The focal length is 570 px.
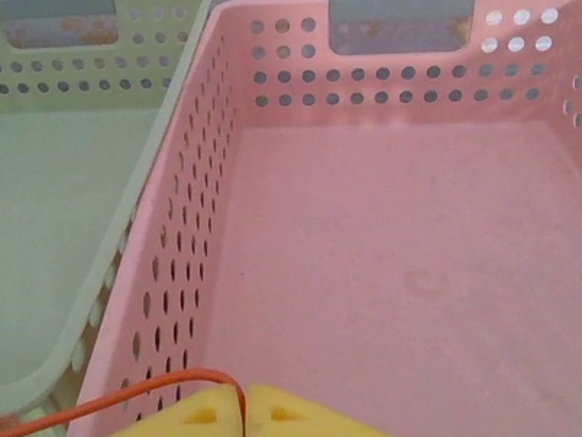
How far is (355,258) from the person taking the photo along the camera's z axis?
0.893 ft

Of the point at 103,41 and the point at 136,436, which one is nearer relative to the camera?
the point at 136,436

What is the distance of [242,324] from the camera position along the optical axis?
0.242 meters

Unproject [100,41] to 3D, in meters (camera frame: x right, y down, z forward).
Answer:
(-0.124, -0.116, 0.356)

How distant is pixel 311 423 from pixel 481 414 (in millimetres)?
154

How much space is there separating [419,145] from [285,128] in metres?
0.083

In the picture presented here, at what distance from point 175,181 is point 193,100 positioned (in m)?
0.053

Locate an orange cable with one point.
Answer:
[109, 401]

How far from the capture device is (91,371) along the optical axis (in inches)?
5.17

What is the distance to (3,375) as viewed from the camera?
0.222 metres

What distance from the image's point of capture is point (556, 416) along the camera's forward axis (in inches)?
8.30

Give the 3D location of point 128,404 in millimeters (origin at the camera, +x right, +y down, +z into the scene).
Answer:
(-41, 47, 142)

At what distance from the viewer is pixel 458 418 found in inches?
8.27

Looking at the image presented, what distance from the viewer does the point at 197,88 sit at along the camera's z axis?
25.7 cm

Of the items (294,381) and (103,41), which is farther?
(103,41)

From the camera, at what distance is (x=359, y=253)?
0.274 metres

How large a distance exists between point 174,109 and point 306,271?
3.80 inches

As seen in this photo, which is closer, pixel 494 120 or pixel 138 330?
pixel 138 330
